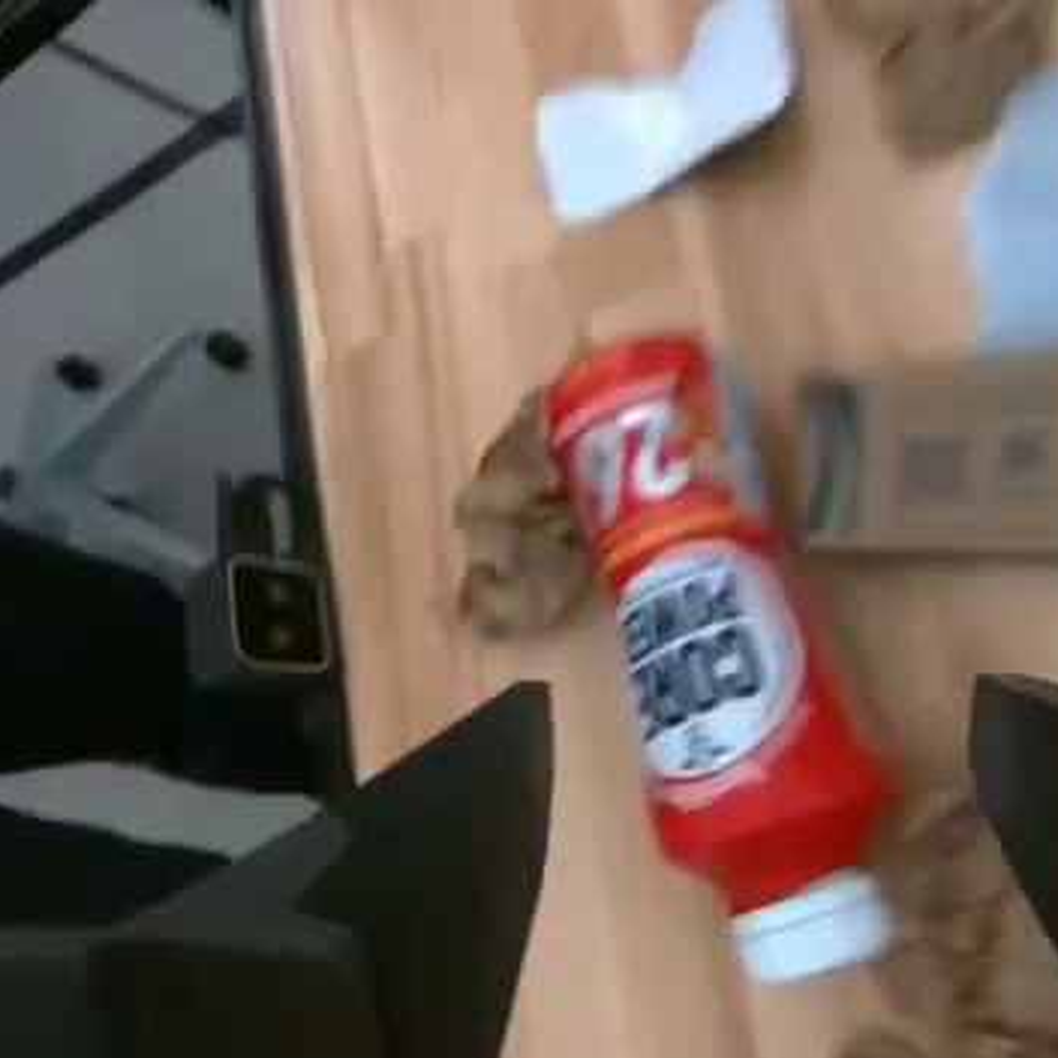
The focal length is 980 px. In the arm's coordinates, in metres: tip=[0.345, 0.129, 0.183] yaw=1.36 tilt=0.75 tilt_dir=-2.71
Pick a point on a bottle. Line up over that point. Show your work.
Bottle: pixel (710, 647)
Spot straight below the gripper: (1037, 744)
Gap right in the picture ≈ -0.069 m
Gap up in the picture ≈ 0.024 m
Picture right, in the arm's axes = (cos(yaw), sin(yaw)) = (cos(1.36), sin(1.36)) = (0.209, 0.978)
Picture up, in the arm's axes = (-sin(yaw), cos(yaw)) = (-0.978, 0.209)
Move = gap right * picture right + gap up * picture up = -0.069 * (0.209, 0.978) + 0.024 * (-0.978, 0.209) = (-0.038, -0.062) m
Target = tip + move = (0.345, 0.129) + (-0.038, -0.062) = (0.307, 0.067) m
Distance to move = sqrt((-0.038)^2 + (-0.062)^2) = 0.073 m
Lined up to begin with (within 0.02 m)? 0.073 >= 0.02, so no
